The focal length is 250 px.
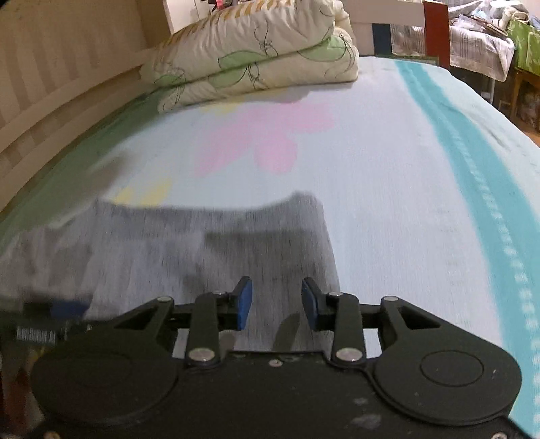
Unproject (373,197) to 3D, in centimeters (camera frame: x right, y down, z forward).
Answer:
(10.6, -2.9, 25.9)

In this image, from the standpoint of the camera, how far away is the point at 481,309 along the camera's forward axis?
141mm

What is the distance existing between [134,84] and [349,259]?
45.31 inches

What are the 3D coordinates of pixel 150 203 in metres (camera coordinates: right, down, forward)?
(-0.183, -0.029, 0.332)

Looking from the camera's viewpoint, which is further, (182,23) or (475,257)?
(182,23)

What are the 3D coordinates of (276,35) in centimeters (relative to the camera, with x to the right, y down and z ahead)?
(0.1, -47.7, 51.0)

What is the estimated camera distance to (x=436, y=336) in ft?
0.184

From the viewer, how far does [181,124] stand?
572 millimetres

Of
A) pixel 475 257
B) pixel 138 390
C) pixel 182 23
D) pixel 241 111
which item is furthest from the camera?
pixel 182 23

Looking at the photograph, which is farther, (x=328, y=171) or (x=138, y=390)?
(x=328, y=171)

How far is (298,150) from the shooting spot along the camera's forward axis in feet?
1.172

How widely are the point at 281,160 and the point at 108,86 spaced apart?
0.950 meters

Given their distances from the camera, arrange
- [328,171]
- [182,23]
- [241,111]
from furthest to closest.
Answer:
1. [182,23]
2. [241,111]
3. [328,171]

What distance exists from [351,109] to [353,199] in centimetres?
28.1

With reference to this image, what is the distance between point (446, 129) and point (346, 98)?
240mm

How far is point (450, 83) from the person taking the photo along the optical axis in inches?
21.69

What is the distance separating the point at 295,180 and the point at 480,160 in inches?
11.03

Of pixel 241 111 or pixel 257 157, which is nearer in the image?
pixel 257 157

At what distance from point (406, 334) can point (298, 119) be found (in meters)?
0.447

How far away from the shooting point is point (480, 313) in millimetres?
140

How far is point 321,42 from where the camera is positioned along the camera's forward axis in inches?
20.42

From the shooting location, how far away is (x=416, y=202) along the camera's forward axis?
0.788 ft

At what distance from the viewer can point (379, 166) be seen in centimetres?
29.5
